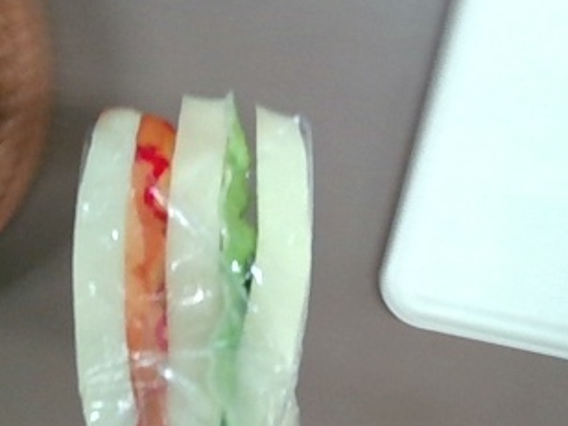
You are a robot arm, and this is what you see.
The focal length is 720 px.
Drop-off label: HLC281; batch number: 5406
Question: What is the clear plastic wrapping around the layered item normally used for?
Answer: keeping food fresh and clean

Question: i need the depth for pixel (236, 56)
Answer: About 460 mm from the camera.

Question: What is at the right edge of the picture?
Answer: a flat white object with a rounded corner

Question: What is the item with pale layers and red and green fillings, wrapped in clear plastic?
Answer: a sandwich

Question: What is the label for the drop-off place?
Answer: HLC281

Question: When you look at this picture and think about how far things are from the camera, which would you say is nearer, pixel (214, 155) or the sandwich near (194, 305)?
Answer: Going with the sandwich near (194, 305).

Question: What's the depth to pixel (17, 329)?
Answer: It's about 507 mm away.

